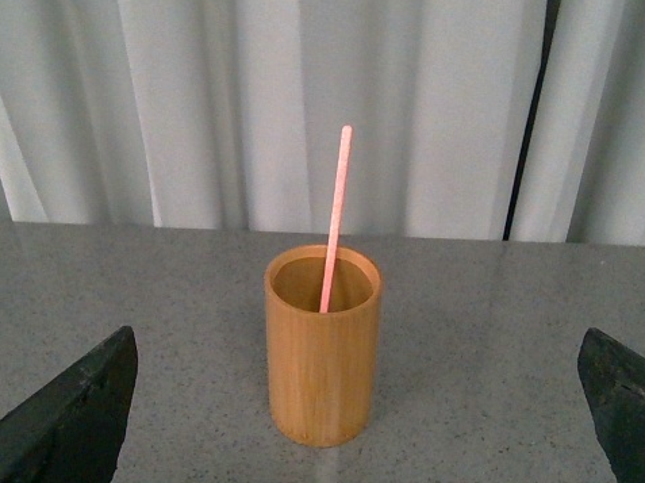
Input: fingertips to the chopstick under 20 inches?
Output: yes
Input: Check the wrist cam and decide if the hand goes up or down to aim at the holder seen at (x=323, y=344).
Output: down
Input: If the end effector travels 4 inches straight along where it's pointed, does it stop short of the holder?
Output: yes
